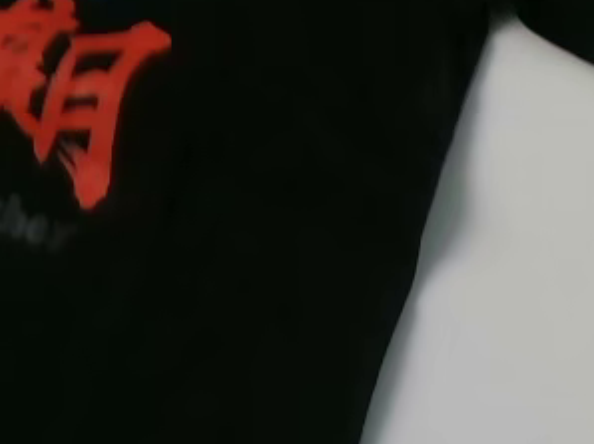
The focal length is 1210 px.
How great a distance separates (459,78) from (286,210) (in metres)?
0.073

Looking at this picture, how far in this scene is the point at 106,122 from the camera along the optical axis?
1.361 ft

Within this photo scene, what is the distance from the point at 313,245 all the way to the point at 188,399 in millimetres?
62

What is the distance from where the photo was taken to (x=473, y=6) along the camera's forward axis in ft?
1.336

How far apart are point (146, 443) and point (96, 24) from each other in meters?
0.144

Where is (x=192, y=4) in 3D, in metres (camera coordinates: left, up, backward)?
(0.036, 0.076, -0.423)

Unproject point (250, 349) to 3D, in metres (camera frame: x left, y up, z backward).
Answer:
(0.015, -0.040, -0.390)

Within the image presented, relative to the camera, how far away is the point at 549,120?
39.5 cm

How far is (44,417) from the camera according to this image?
395mm

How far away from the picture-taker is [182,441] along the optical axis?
386 millimetres

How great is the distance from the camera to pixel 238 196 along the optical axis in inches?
15.85

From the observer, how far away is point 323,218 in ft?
1.300

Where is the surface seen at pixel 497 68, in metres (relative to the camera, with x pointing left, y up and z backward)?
(-0.067, 0.051, -0.402)

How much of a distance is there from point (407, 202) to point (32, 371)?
132 mm

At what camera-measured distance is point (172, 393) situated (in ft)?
1.280

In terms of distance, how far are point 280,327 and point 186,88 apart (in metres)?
0.089

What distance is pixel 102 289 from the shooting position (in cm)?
40.2

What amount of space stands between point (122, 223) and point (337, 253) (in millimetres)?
73
